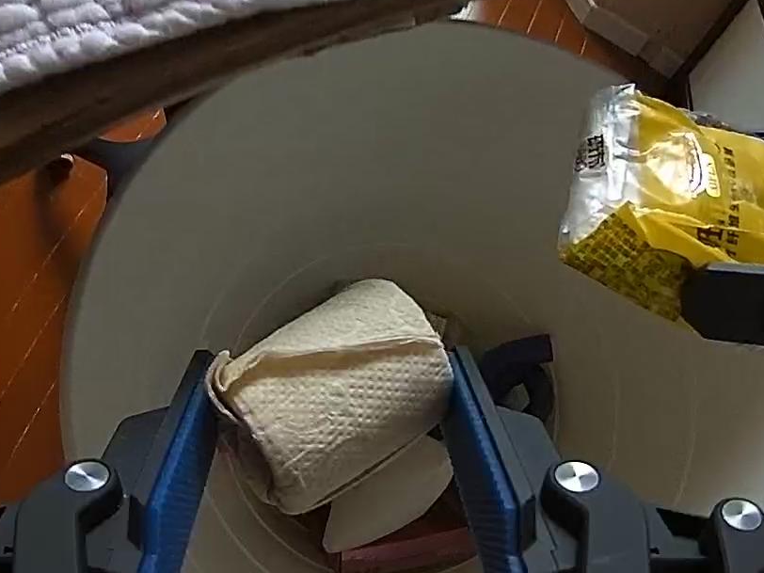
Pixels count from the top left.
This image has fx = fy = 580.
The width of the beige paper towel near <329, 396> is 4.3 centimetres.
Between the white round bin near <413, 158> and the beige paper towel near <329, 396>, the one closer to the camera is the beige paper towel.
